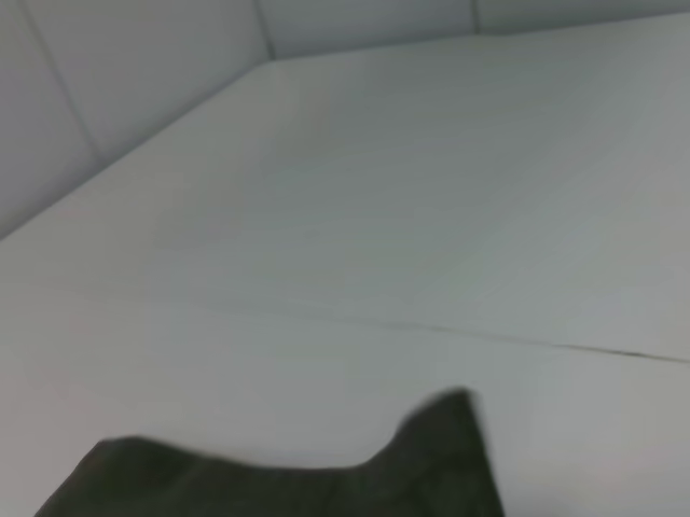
point (321, 150) compared to point (248, 125), nearer: Point (321, 150)
point (519, 331) depth estimate: 0.39 m
depth separation point (401, 448) to point (618, 254): 0.10 m
sensor-to-point (303, 70) distance: 1.02 m
measured distance point (618, 254) to point (540, 296): 0.06 m
point (401, 448) to point (519, 331) dist: 0.11 m
lens-to-point (540, 296) distance: 0.41 m
